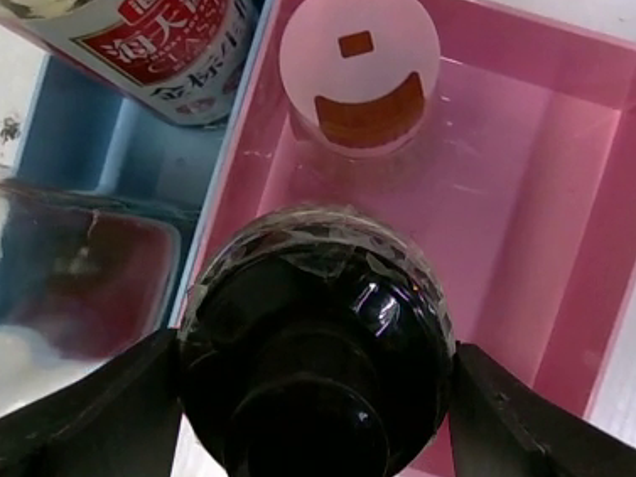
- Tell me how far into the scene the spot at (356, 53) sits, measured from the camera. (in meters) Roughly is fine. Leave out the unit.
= 0.19
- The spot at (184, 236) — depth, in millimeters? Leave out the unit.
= 249
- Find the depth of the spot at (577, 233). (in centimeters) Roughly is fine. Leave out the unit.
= 29
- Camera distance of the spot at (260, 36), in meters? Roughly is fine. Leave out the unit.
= 0.24
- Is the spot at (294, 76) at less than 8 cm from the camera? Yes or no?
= no
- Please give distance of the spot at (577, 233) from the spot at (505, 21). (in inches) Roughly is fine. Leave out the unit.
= 4
